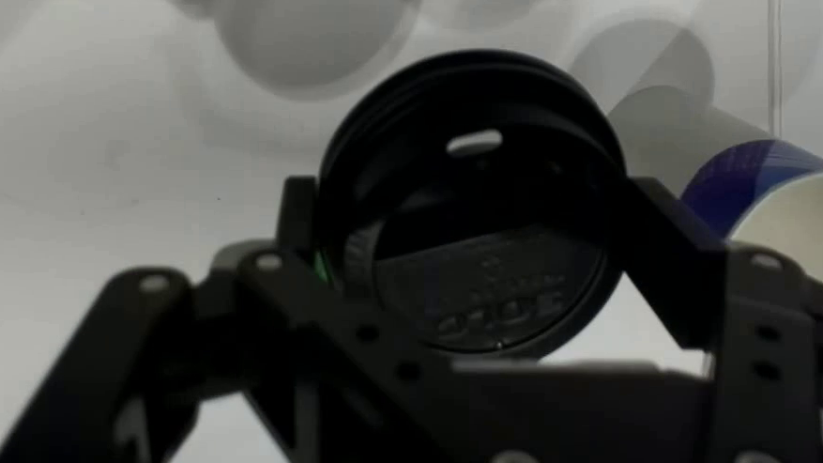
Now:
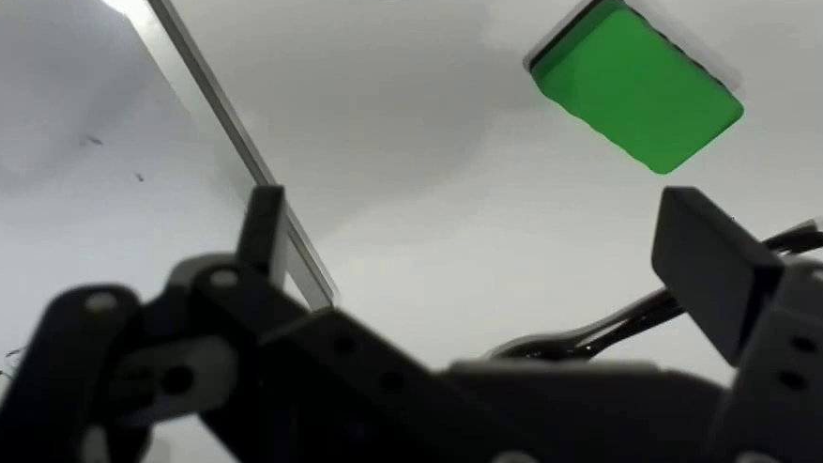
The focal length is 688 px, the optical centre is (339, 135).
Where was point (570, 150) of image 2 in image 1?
hidden
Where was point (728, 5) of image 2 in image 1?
hidden
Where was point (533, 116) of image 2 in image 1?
hidden
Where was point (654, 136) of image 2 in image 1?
hidden
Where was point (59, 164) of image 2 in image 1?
out of view
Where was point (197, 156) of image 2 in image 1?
out of view
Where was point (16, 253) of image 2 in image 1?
out of view
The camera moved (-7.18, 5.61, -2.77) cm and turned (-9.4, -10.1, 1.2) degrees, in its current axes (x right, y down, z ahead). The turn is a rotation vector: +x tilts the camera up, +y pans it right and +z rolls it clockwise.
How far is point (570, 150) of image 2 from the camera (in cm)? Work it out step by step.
Same point in image 1: hidden, so can't triangulate
Depth by eye ≈ 38.6 cm
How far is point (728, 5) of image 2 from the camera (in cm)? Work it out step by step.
Same point in image 1: hidden, so can't triangulate
Depth by eye ≈ 33.8 cm
